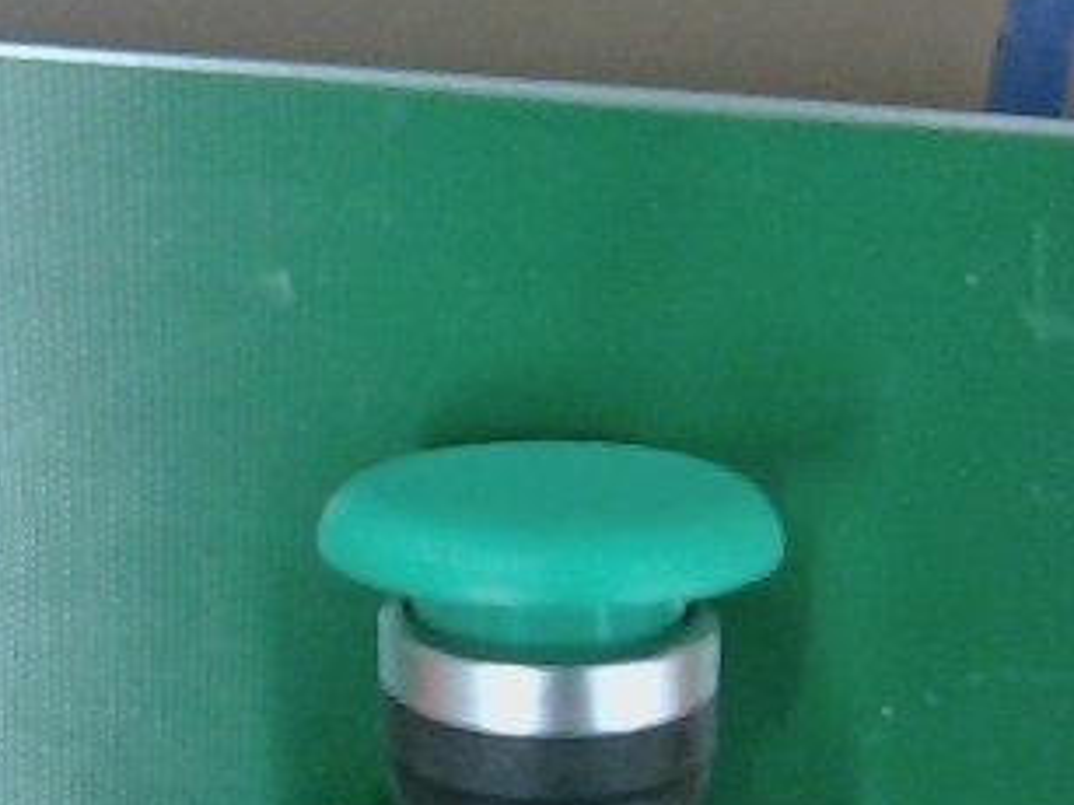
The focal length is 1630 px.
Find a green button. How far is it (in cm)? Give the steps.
Position in the image: (526, 547)
Opposite edges: (323, 551), (781, 551)
Apparent size = 781 - 323 = 458 px
Real size ~ 3.9 cm
Depth = focal length * real size / apparent size = 1630 * 3.9 / 458 = 13.9 cm
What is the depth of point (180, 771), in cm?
15.9
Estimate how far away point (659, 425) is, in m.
0.151
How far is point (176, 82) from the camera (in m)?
0.144
